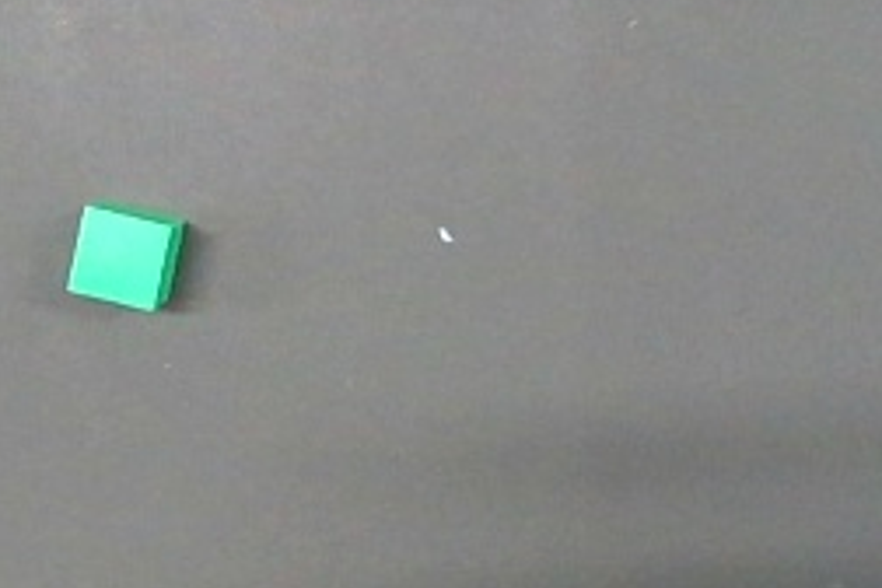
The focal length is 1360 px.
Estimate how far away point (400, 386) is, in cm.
57.6
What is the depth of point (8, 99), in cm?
55.9
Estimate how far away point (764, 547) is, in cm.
58.5
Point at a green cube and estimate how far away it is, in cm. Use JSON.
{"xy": [124, 246], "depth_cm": 53.9}
